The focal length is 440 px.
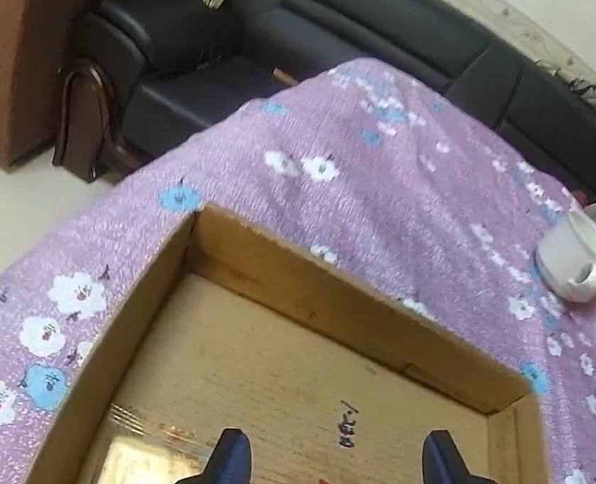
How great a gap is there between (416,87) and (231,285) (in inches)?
19.33

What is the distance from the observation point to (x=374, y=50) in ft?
4.285

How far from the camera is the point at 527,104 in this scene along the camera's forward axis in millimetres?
1243

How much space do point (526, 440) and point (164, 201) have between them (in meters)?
0.233

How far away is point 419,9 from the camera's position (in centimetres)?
124.6

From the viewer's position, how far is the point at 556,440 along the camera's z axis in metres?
0.236

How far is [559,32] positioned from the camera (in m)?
1.257

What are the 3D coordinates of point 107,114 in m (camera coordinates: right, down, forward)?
(-0.511, -0.362, 1.079)

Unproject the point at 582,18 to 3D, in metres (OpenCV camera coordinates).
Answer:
(0.973, -0.874, 1.192)

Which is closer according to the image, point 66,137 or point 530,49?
point 66,137

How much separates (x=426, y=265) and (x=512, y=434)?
131 mm

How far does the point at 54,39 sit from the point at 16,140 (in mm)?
316

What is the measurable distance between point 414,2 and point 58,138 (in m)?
1.171

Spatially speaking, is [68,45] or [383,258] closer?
[383,258]

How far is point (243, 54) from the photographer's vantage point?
133.3 cm

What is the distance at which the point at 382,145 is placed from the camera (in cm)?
39.6

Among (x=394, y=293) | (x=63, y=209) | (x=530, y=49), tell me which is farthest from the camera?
(x=530, y=49)

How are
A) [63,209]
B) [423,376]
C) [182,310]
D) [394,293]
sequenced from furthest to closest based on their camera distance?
[63,209] → [394,293] → [423,376] → [182,310]

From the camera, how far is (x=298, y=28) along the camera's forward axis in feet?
4.215

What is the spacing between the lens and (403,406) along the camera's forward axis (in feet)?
0.661

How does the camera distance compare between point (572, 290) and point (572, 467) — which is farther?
point (572, 290)

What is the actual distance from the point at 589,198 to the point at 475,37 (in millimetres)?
658

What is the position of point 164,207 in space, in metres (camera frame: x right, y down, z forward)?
(-0.071, -0.020, 0.227)
